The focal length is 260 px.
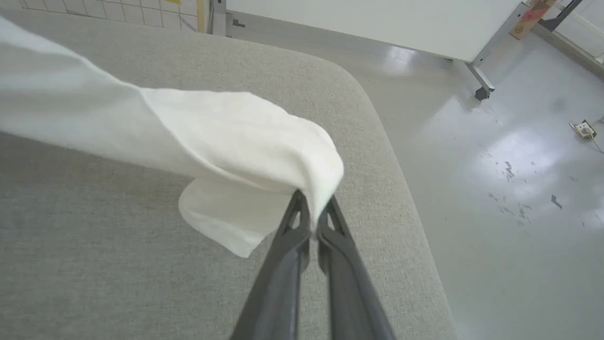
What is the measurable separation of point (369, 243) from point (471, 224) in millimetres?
666

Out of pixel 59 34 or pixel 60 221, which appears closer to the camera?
pixel 60 221

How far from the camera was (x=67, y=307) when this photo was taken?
0.457 feet

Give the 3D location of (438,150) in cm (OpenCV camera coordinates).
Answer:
(46.8, -6.5, 88.5)

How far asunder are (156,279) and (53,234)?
0.069m

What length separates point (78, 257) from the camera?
0.154 meters

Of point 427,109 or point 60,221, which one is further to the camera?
point 427,109

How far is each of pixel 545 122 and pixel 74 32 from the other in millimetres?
1675

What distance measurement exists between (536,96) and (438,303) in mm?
1635

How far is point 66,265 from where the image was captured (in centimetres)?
15.0

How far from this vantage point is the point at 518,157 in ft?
3.209

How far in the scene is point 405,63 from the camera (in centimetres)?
116.5

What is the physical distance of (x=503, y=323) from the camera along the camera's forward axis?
0.594m

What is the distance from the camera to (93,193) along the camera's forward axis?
0.579 ft

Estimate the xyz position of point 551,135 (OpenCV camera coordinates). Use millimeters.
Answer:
(1128, -157, 1135)

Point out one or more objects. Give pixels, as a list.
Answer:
- garment (229,135)

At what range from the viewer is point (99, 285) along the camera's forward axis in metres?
0.150

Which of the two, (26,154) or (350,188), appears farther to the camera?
(350,188)
